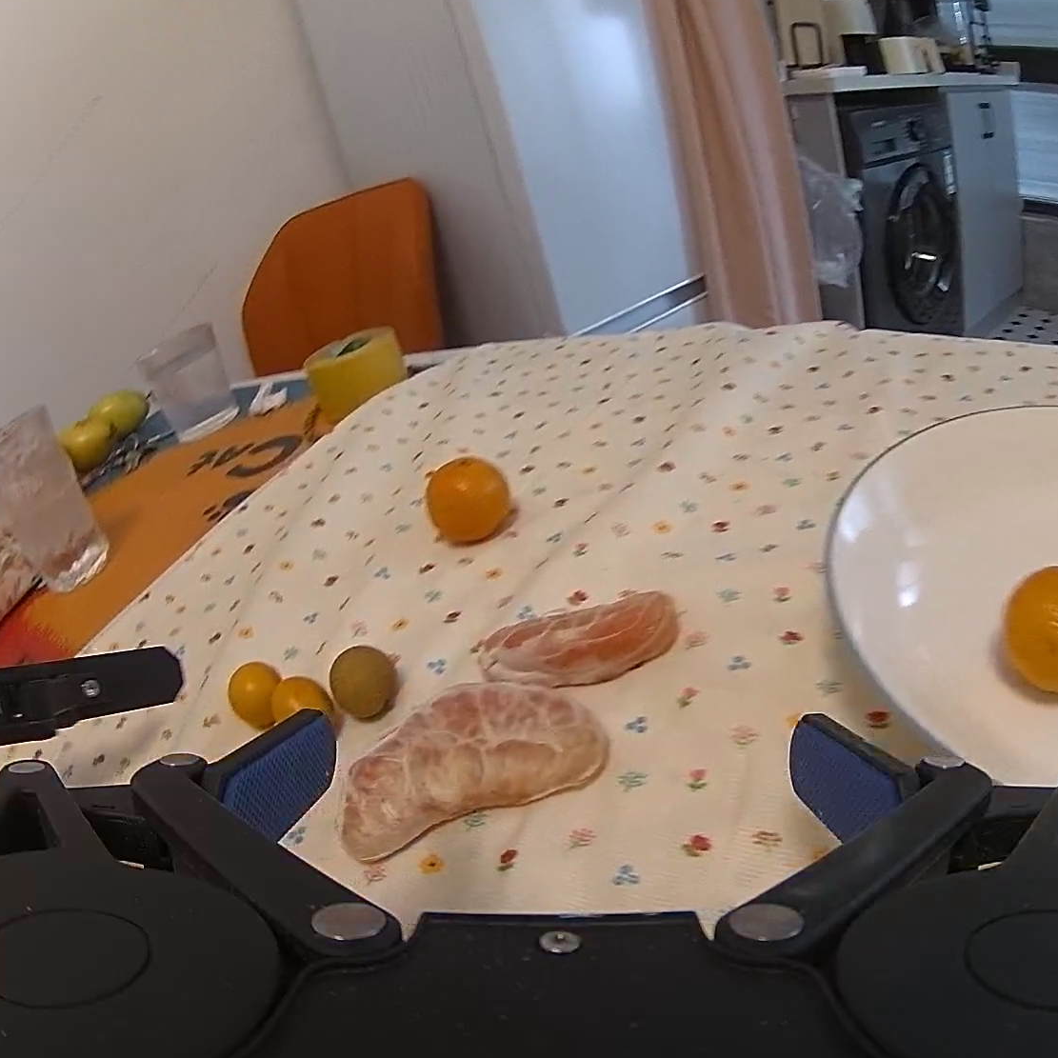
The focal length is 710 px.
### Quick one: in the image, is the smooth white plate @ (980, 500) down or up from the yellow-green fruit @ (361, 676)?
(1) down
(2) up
(2)

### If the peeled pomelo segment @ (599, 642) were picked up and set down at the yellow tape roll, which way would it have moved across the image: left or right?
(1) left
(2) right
(1)

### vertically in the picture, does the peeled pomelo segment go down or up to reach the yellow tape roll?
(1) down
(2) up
(2)

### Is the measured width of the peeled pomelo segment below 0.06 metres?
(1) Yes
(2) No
(1)

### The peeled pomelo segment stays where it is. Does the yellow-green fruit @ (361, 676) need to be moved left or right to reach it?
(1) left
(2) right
(2)

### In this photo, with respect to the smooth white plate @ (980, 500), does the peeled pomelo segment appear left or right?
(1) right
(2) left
(2)

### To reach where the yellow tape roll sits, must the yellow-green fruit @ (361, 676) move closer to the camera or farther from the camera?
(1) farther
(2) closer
(1)

